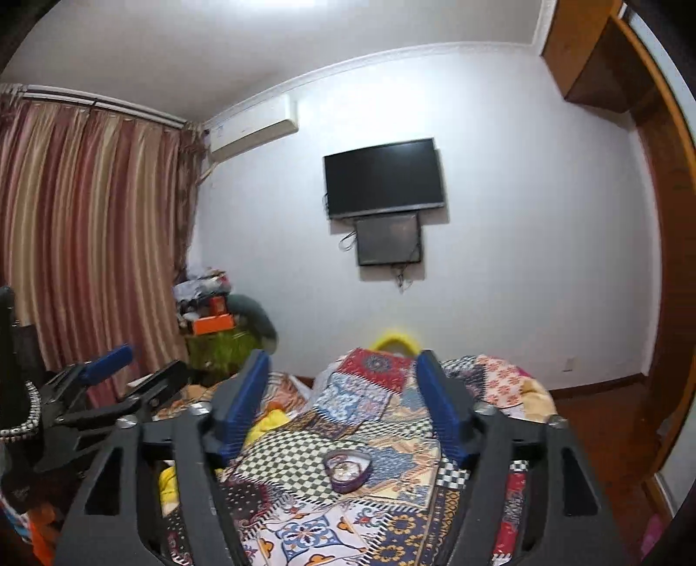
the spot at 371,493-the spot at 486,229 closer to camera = the spot at 371,493
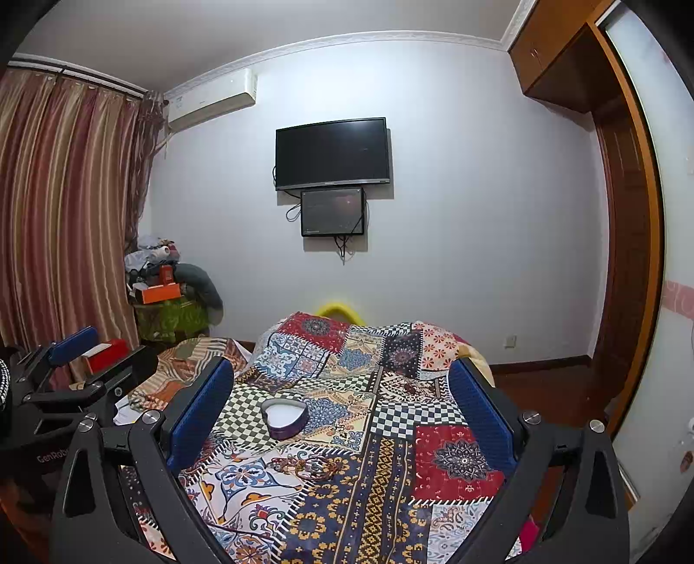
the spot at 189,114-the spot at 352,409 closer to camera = the spot at 352,409
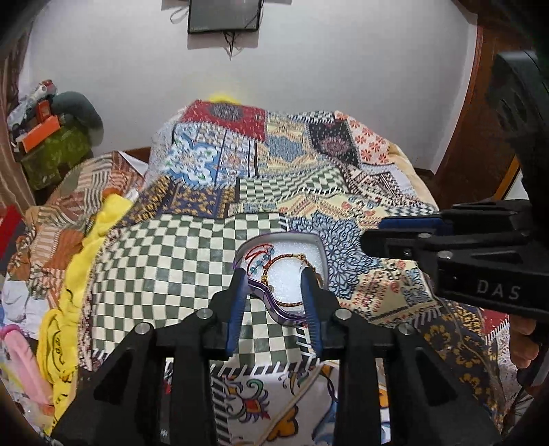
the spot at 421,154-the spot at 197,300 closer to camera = the spot at 197,300
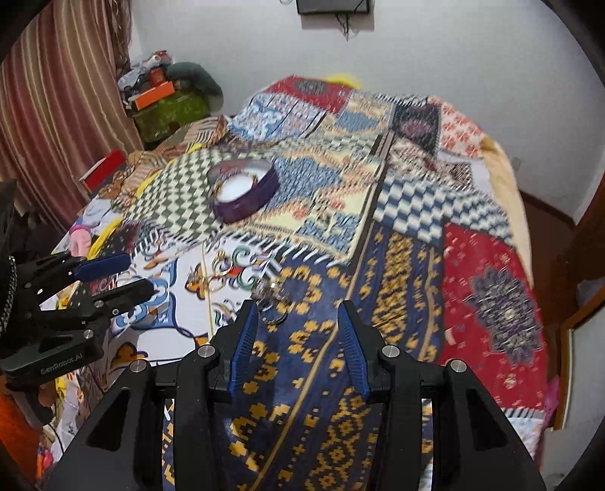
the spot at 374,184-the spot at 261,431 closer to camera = the spot at 261,431
